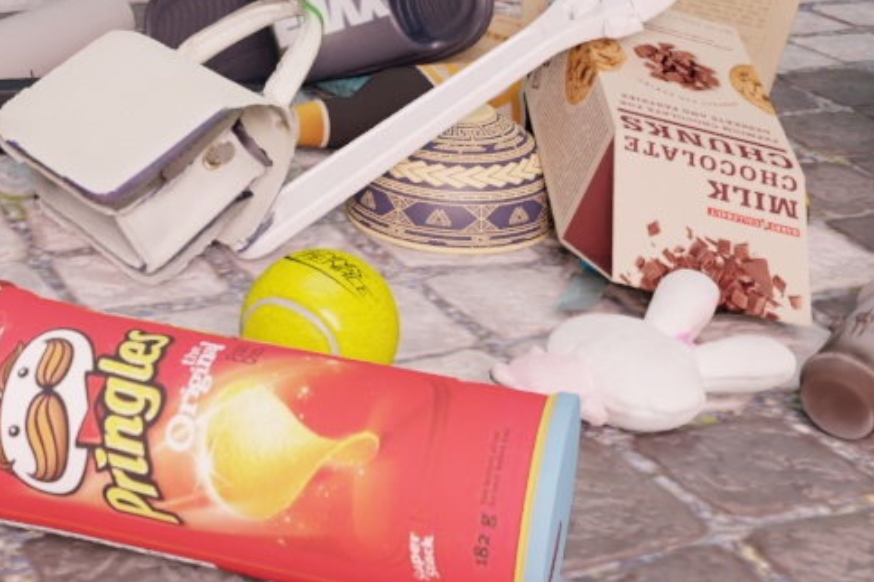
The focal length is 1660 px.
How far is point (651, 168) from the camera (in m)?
0.783
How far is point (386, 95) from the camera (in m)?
0.942
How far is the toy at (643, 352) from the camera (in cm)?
68.2
